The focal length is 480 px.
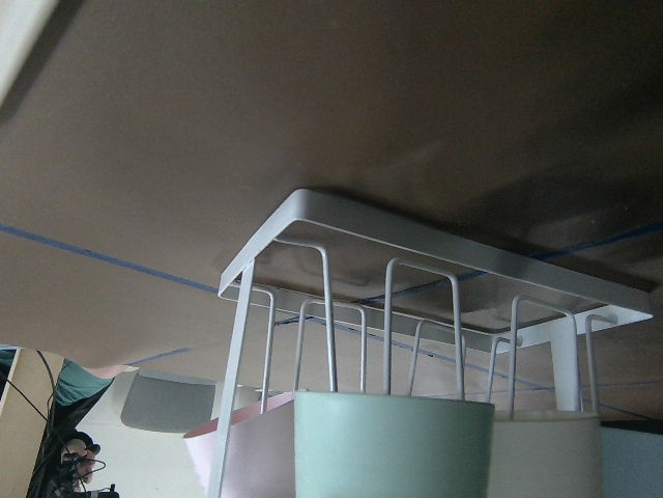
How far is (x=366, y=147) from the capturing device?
173 millimetres

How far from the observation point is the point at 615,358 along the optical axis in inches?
17.01

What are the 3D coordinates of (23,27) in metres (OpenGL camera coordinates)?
(-0.078, 0.057, -0.121)

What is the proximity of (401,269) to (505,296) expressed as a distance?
0.256 feet

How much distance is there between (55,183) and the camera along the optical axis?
0.696 feet

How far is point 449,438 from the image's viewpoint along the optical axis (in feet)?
0.505

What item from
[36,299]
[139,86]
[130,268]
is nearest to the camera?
[139,86]

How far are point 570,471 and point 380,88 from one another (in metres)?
0.166

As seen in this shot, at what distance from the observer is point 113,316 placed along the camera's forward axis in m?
0.420

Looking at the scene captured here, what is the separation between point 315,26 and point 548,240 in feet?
0.518

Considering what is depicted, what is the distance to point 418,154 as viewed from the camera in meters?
0.174

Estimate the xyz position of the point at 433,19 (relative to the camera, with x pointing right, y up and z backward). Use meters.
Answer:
(0.026, 0.059, -0.122)

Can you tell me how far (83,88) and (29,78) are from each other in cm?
1.6

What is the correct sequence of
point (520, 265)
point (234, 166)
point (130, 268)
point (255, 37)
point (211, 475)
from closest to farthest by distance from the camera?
1. point (255, 37)
2. point (234, 166)
3. point (211, 475)
4. point (520, 265)
5. point (130, 268)

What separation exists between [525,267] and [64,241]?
25.1 centimetres

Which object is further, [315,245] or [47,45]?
[315,245]

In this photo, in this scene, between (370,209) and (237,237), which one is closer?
(370,209)

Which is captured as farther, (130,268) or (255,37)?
(130,268)

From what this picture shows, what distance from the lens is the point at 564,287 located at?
0.822 feet

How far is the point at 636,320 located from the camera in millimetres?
286

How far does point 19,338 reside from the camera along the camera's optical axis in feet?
1.778

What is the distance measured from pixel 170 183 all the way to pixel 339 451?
0.128 m

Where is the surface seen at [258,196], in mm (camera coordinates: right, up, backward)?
(-32, 24, -210)
